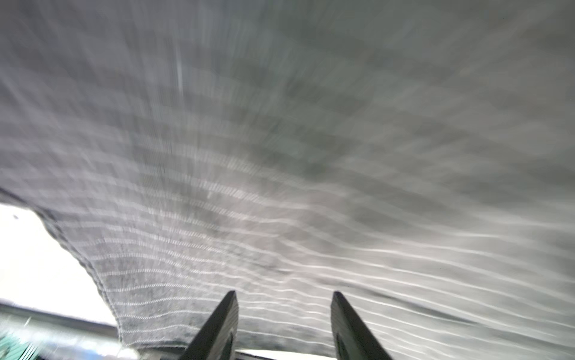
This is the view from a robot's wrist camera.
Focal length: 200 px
Prompt: If I drew a straight line from the surface at (478, 191) to the surface at (337, 211), how long would it be, in centimetres?
Response: Approx. 4.8 cm

Prompt: I want to know how far the surface at (210, 336) is from the camera. Give it in centimetres.
Response: Approx. 6.6 cm

Prompt: please estimate depth for the surface at (478, 191)
Give it in centimetres.
Response: Approx. 7.0 cm

Prompt: Could you estimate how far the surface at (81, 197) is from the camera, in centimetres?
Response: Approx. 9.8 cm

Prompt: Is the surface at (337, 211) further back in the scene than the surface at (82, 338)? Write 1 for yes and 0 for no.
Response: 0

